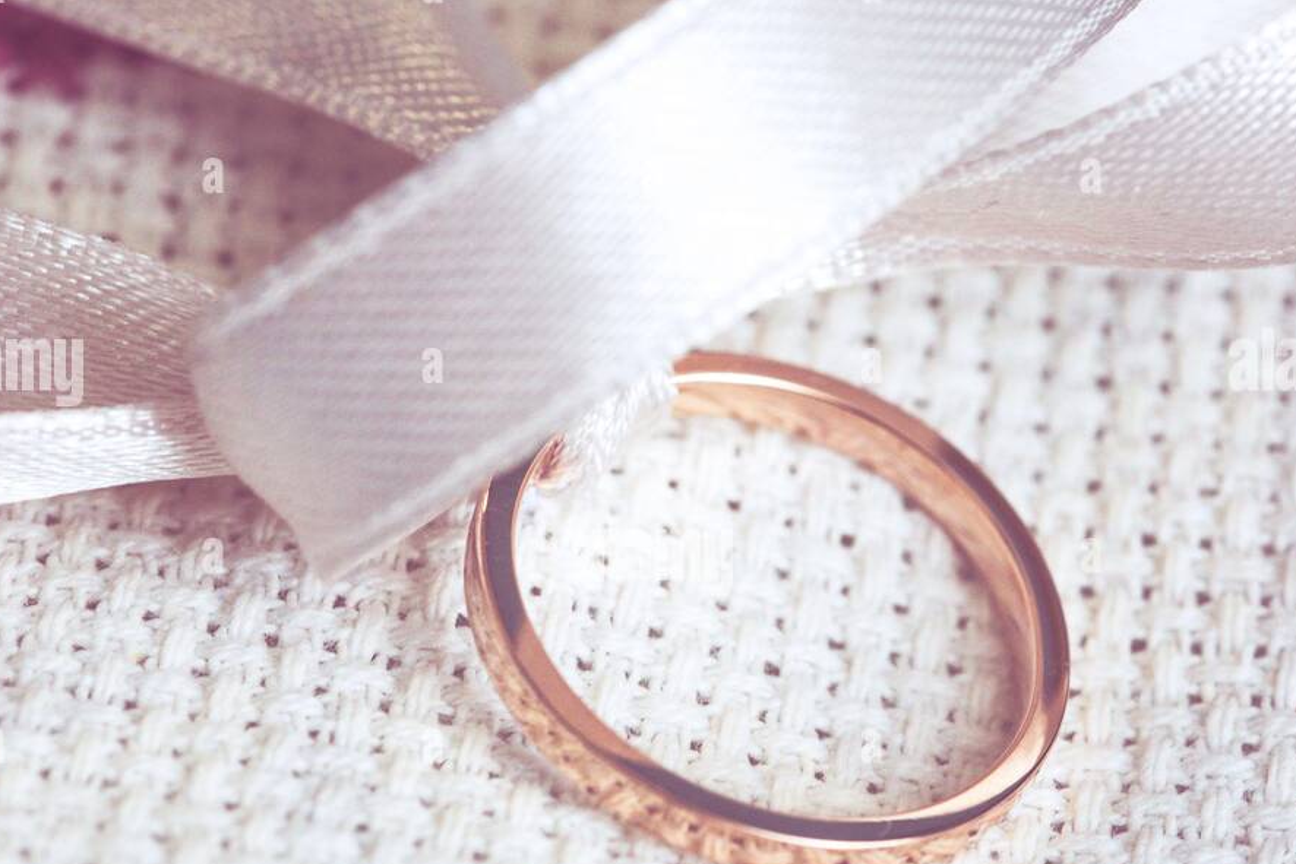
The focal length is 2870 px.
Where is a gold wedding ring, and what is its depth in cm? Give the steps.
Location: (727, 816)
Endpoints: (493, 679), (1058, 604)
Span in the image = sqrt((1058 - 493)^2 + (679 - 604)^2) = 570 px
Actual span: about 1.9 cm
Depth = focal length * actual span / span in the image = 2870 * 1.9 / 570 = 9.6 cm
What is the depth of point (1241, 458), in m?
0.108
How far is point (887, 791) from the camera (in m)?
0.100
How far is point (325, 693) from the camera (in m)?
0.098
